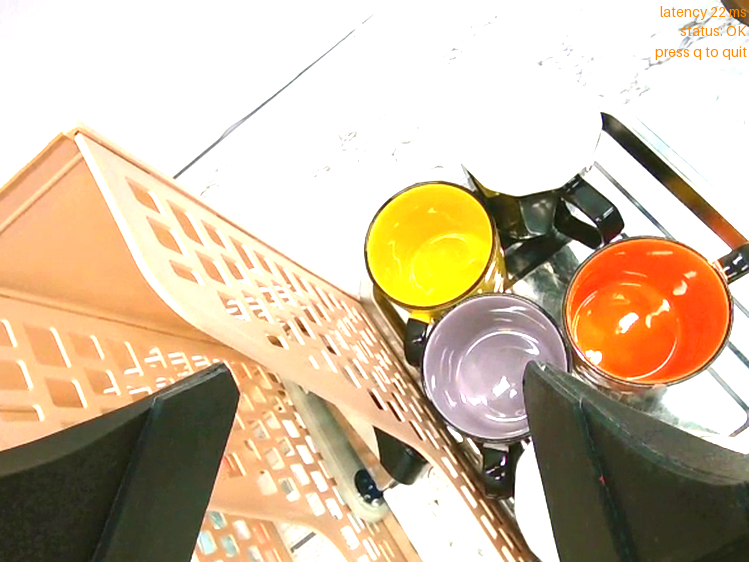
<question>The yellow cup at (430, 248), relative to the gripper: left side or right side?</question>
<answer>right</answer>
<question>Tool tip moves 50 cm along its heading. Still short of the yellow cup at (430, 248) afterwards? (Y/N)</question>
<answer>N</answer>
